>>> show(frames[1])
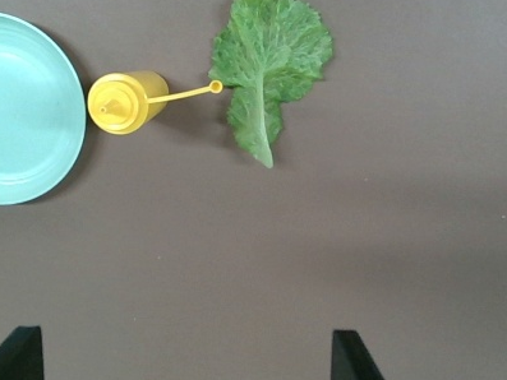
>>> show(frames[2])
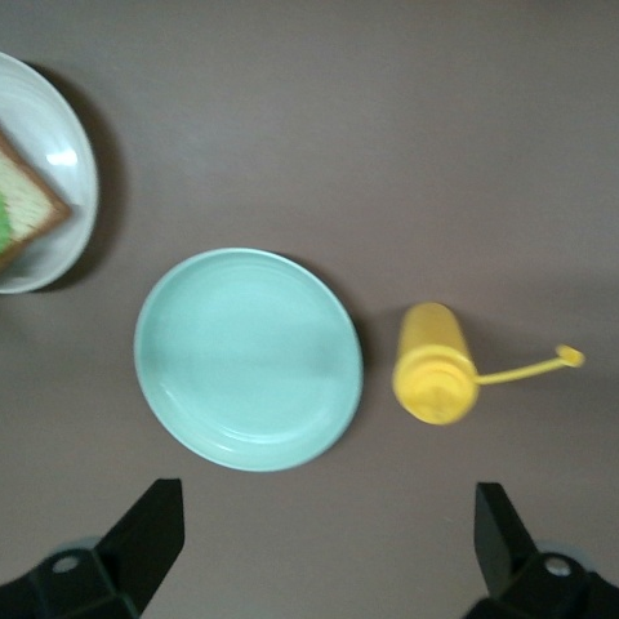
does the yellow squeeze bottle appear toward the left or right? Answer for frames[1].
left
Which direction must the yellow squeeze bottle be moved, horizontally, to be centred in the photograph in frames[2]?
left
